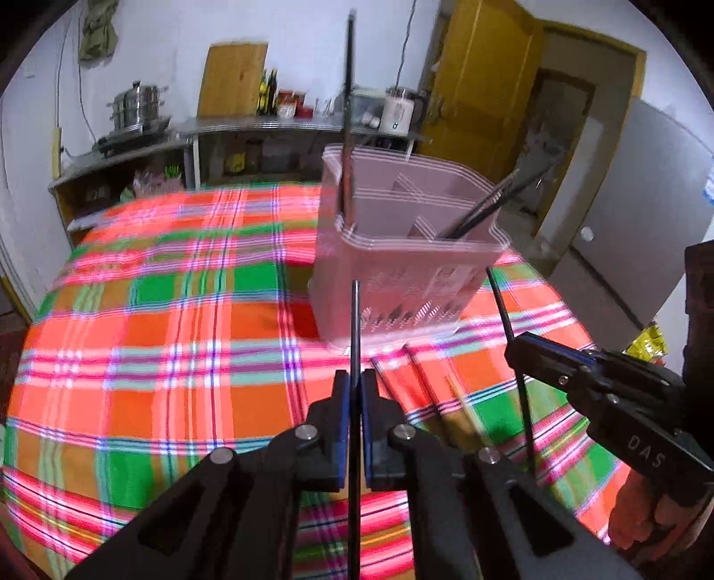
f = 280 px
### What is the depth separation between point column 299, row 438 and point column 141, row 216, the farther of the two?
259 millimeters.

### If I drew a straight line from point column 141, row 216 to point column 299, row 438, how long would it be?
463 millimeters.

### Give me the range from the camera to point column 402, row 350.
243 millimeters.

